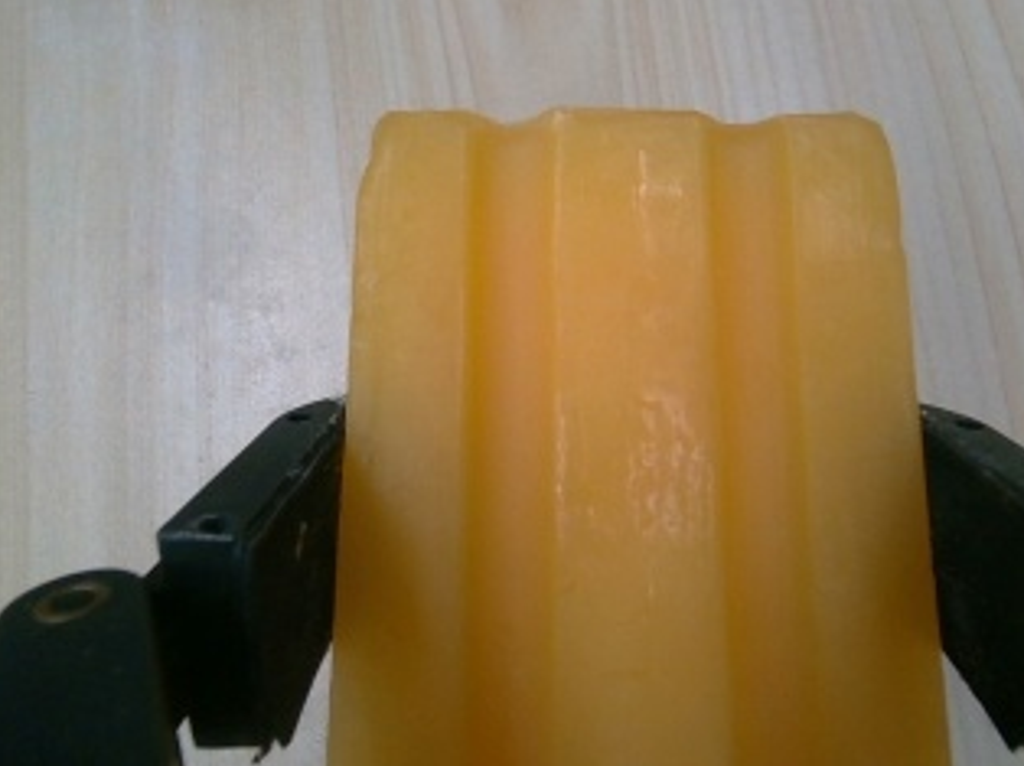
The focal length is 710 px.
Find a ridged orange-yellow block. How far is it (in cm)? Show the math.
Location: (640, 594)
Edge pixels: (347, 443), (918, 443)
Size in pixels = 918 - 347 = 571 px
Actual size ≈ 6.4 cm
Depth = focal length * actual size / size in pixels = 710 * 6.4 / 571 = 8.0 cm
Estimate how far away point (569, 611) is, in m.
0.073
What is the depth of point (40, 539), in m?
0.170
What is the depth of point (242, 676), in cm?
6.6
